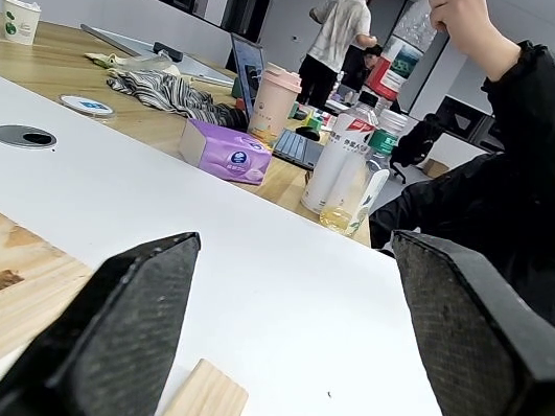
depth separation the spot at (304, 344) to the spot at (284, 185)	0.402 meters.
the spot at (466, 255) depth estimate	0.069 meters.
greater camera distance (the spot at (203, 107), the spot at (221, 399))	The spot at (203, 107).
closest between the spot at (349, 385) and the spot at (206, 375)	The spot at (206, 375).
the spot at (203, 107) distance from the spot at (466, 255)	0.875 meters.
